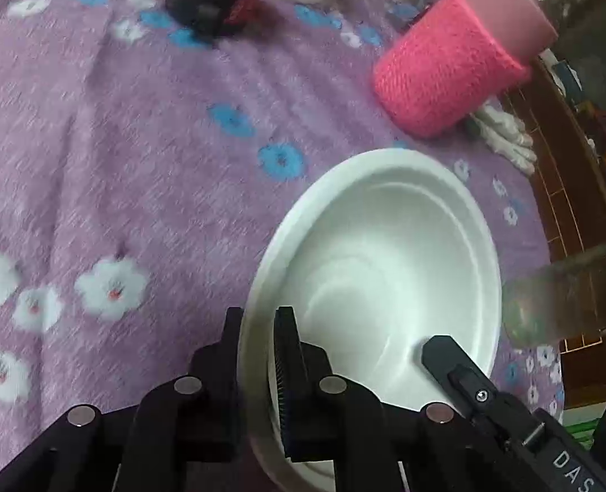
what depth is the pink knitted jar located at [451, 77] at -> Approximately 19.6 centimetres.
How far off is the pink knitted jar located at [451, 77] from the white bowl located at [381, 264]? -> Approximately 13.8 centimetres.
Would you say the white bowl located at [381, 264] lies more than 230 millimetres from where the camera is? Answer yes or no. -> No.
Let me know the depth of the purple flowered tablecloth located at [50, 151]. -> Approximately 10.9 centimetres.
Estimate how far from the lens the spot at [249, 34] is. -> Approximately 19.6 centimetres.
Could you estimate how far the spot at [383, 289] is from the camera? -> Approximately 16.3 centimetres.
